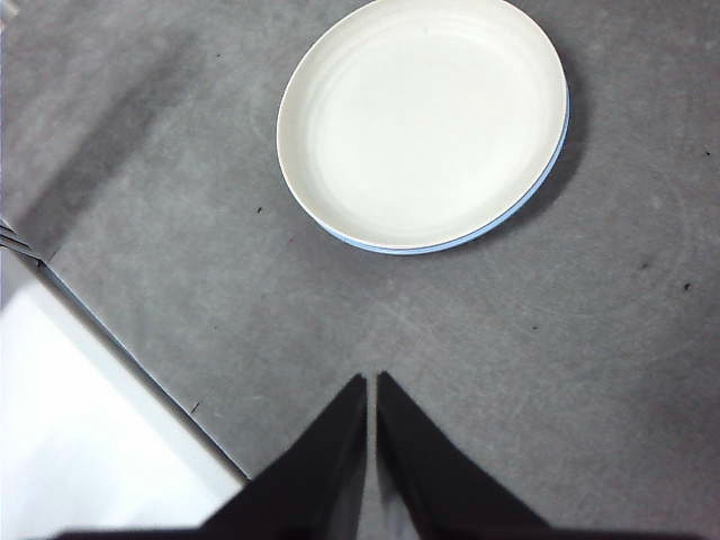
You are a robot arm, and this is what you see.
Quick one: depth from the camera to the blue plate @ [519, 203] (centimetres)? 31
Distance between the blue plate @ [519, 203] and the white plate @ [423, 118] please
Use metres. 0.11
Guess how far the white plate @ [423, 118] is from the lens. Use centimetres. 38
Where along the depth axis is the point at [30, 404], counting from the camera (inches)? 16
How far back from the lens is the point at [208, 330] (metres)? 0.39
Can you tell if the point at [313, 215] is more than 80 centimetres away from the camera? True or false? False.
